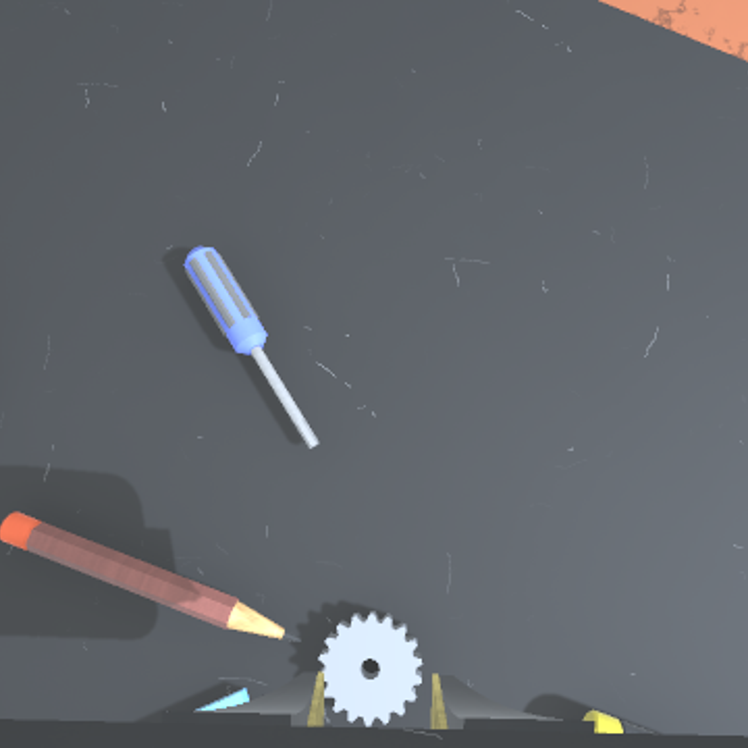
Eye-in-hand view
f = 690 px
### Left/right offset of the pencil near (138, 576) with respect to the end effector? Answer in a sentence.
It's 8.2cm to the left.

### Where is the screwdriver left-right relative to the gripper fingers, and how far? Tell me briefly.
5.0cm to the left to line up with the screwdriver.

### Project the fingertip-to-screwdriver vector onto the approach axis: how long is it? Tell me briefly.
9.4cm in the pointing direction.

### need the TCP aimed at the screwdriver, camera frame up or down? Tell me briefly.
Up.

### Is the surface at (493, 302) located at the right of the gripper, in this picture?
yes

